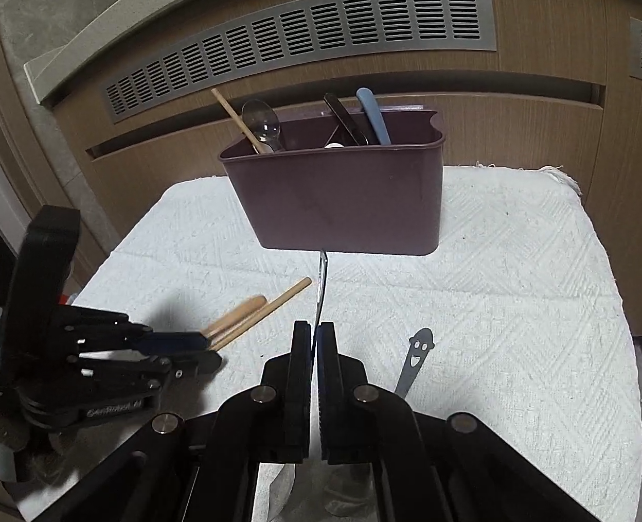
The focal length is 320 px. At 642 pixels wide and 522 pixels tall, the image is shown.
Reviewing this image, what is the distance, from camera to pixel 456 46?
258 millimetres

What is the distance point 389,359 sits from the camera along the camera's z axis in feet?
0.667

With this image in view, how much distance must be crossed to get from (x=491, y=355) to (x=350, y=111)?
9.41 inches

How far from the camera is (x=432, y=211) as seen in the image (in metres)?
0.235

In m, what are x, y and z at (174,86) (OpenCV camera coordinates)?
(-0.211, -0.250, 0.371)

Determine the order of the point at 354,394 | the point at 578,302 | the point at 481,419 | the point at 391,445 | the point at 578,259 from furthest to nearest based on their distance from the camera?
the point at 578,259 → the point at 578,302 → the point at 481,419 → the point at 354,394 → the point at 391,445

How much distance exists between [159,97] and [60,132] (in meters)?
0.341

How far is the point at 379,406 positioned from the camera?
3.03 inches

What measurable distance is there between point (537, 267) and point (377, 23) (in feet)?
0.944

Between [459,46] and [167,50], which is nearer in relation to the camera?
[459,46]

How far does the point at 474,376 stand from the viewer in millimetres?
178

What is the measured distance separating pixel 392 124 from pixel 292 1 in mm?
189

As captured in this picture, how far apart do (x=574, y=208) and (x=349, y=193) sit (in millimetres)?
246

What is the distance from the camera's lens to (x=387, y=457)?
59 mm

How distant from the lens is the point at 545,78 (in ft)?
0.814

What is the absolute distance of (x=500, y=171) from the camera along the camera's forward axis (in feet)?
1.068

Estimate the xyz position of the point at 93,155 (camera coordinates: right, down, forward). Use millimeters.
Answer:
(-487, -222, 522)

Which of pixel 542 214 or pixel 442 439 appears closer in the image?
pixel 442 439

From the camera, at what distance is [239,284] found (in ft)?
0.945

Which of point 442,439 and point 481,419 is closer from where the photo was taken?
point 442,439

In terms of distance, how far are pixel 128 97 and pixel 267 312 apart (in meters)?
0.430

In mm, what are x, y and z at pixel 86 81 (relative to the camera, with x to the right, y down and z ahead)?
(-421, -319, 382)

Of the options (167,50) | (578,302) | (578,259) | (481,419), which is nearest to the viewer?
(481,419)
